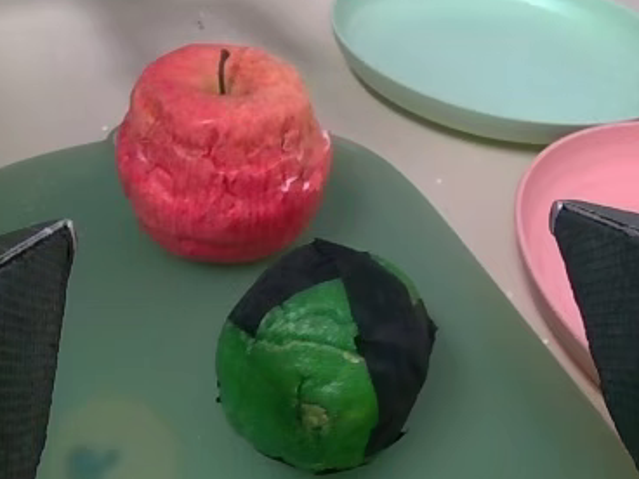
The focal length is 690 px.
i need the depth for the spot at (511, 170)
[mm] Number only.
334

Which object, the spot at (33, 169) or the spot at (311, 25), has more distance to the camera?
spot at (311, 25)

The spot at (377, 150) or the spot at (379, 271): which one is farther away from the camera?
spot at (377, 150)

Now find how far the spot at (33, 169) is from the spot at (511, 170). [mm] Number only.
220

